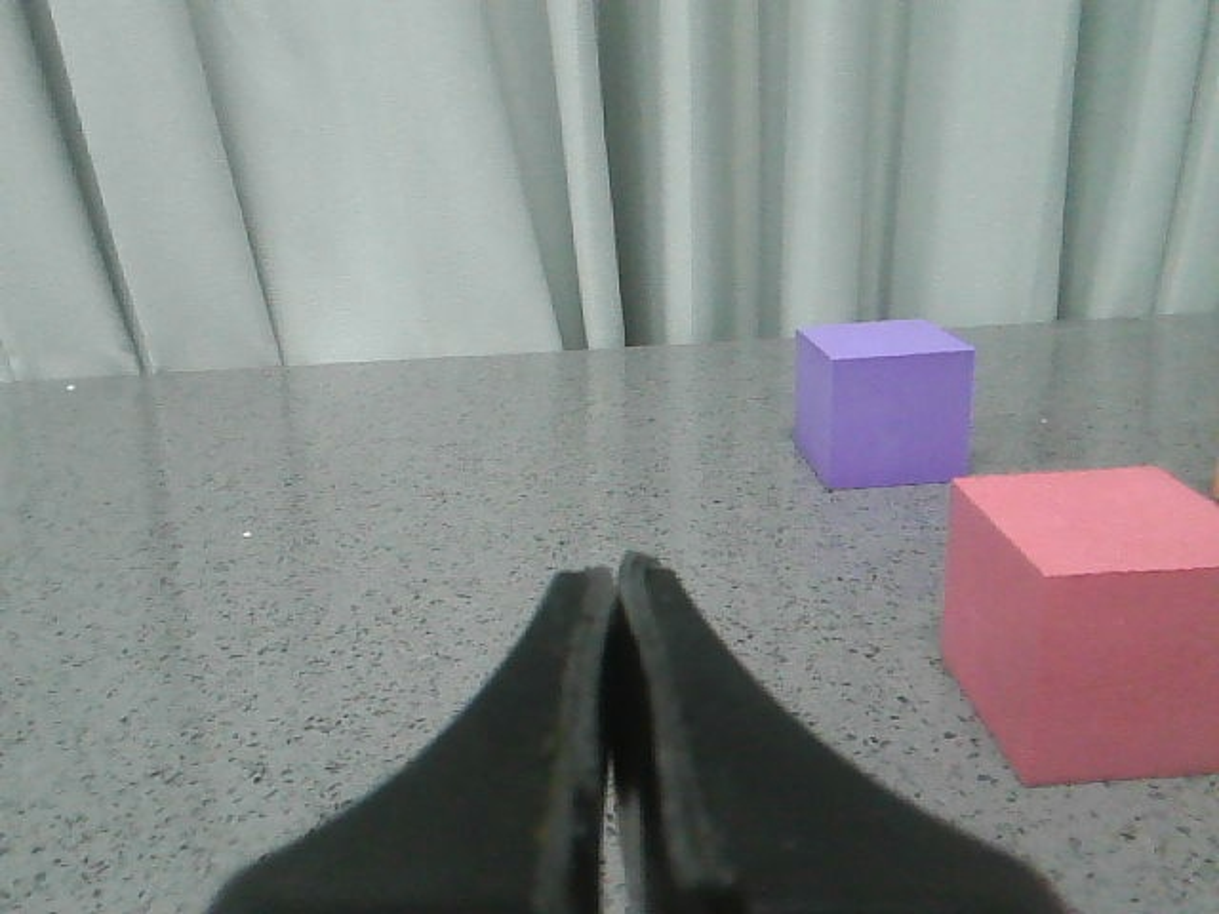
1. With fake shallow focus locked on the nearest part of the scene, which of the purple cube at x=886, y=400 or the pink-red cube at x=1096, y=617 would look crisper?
the pink-red cube
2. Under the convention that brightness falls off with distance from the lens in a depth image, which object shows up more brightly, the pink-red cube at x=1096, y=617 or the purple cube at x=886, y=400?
the pink-red cube
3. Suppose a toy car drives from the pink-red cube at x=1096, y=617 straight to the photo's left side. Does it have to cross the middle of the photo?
yes
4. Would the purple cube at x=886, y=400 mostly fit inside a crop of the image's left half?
no
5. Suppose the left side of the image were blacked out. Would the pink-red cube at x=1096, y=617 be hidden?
no
